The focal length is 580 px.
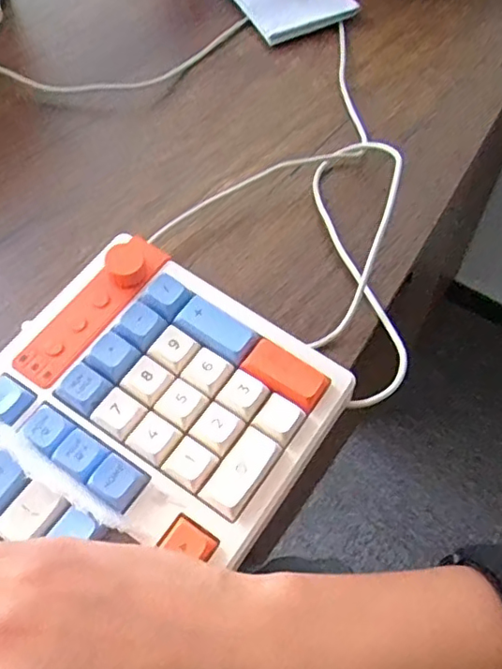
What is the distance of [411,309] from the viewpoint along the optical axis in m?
1.062

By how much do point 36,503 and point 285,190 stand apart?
0.225 m

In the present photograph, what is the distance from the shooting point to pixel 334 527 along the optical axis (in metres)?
0.981

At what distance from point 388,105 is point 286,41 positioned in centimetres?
9.5

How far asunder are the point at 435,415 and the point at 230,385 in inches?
35.92

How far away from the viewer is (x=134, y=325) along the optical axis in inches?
10.19

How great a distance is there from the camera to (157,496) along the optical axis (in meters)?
0.230

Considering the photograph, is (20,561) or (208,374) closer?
(20,561)

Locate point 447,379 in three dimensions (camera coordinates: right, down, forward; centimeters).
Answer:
(35.8, 8.2, 104.8)

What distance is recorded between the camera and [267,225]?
340 millimetres

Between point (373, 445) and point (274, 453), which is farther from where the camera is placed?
point (373, 445)

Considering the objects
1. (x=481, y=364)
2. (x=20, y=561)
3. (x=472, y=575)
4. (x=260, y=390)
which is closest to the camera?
(x=20, y=561)

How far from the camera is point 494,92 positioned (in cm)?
38.6

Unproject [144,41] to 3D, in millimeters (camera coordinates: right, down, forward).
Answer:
(-78, -214, 443)

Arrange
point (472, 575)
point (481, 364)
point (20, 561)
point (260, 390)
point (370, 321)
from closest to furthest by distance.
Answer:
point (20, 561) < point (472, 575) < point (260, 390) < point (370, 321) < point (481, 364)

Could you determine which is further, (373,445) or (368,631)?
(373,445)

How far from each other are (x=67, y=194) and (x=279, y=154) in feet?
0.435

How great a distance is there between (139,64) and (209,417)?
0.980ft

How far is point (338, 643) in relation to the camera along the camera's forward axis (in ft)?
0.592

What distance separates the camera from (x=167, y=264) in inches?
11.12

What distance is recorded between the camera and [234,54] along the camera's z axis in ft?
1.395

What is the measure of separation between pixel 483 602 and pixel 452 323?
34.81 inches

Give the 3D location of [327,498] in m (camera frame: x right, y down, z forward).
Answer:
(0.134, 0.288, 1.000)
